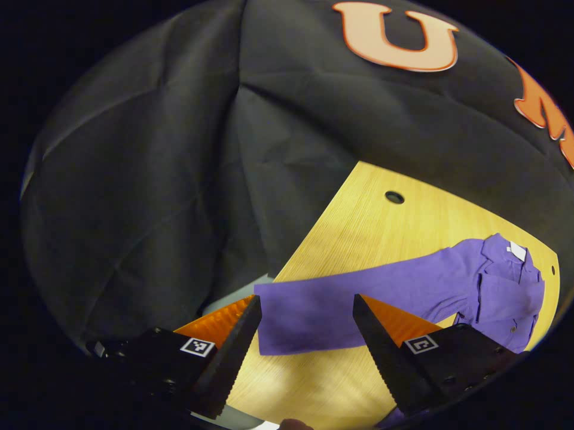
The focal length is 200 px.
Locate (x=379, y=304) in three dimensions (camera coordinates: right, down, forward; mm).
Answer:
(68, 76, 115)

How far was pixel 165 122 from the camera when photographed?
0.397 m

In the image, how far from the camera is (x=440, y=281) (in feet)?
0.828

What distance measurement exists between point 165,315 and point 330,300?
2.019ft

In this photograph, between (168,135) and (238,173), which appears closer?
(168,135)

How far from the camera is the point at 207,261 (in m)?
0.658

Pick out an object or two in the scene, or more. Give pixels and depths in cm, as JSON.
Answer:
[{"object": "sleeve", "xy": [313, 310], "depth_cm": 24.3}]

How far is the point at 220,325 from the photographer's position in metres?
0.094

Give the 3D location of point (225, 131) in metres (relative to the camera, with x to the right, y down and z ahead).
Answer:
(-0.220, -0.329, 0.581)

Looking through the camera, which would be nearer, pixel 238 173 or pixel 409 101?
pixel 409 101

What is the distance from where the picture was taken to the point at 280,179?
0.709 meters

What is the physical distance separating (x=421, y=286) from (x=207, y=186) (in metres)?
0.643

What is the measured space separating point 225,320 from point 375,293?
0.247 metres

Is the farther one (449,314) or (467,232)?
(467,232)

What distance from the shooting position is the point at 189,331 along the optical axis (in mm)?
82

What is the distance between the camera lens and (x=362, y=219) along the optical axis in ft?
1.265

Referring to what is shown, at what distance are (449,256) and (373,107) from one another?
0.464 metres

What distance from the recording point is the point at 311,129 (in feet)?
1.870
